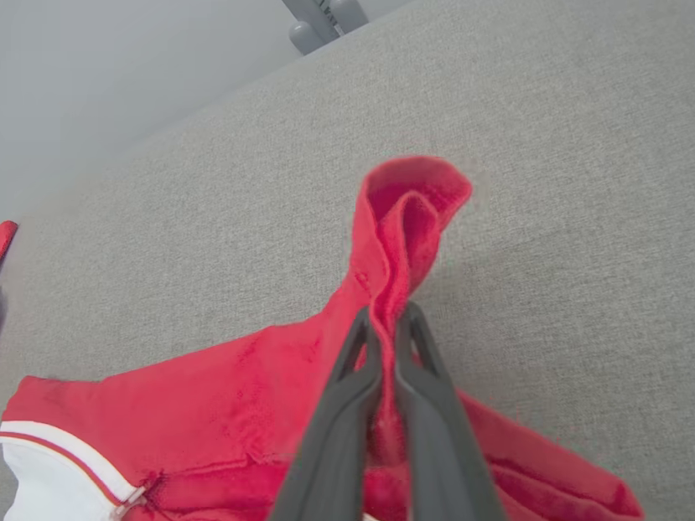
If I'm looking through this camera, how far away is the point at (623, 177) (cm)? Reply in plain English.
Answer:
Depth: 19.1 cm.
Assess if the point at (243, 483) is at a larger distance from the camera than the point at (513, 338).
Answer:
Yes.
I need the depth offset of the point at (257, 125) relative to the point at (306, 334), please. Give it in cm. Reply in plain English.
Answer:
13.3 cm more distance.
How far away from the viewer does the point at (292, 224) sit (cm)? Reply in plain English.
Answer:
28.7 cm, roughly.
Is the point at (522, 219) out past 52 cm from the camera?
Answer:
No.
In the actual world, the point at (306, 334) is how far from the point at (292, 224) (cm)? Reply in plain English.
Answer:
I'd say 8.8 cm.
